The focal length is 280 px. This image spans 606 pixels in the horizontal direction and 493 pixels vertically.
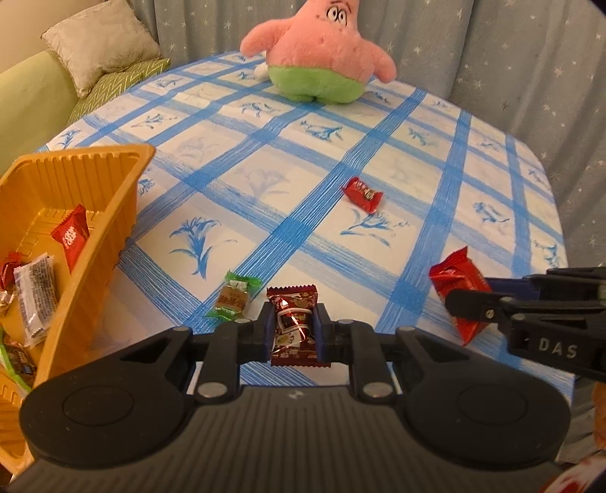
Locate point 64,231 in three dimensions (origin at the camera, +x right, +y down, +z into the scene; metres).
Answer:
(-0.205, -0.007, 0.188)

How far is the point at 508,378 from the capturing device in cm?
5.2

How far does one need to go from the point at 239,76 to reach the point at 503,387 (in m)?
0.585

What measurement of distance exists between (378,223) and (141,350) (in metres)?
0.234

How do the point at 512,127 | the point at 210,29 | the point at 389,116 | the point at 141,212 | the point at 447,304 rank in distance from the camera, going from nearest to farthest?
the point at 447,304
the point at 141,212
the point at 389,116
the point at 512,127
the point at 210,29

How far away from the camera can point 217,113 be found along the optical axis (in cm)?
37.6

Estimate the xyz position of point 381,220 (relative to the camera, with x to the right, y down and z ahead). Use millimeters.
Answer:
(84, -19, 266)

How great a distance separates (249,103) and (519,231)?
0.427m

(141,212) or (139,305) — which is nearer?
(139,305)

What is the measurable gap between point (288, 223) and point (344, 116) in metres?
0.236

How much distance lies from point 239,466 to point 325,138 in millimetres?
356

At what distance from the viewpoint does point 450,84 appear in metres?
0.511

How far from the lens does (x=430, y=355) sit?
8.1 centimetres

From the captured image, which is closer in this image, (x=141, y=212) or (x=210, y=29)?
(x=141, y=212)

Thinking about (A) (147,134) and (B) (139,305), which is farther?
(A) (147,134)

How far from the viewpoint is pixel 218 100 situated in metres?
0.403

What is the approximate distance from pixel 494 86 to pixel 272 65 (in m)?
0.549

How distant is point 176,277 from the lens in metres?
0.210

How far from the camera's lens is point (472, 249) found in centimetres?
25.2

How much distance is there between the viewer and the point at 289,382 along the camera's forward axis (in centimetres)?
16.8

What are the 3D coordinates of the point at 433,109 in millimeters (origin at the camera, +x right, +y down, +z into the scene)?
(279, -264, 479)

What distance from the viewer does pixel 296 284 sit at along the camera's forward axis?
216 millimetres

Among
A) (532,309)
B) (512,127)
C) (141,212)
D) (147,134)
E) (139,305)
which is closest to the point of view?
(532,309)
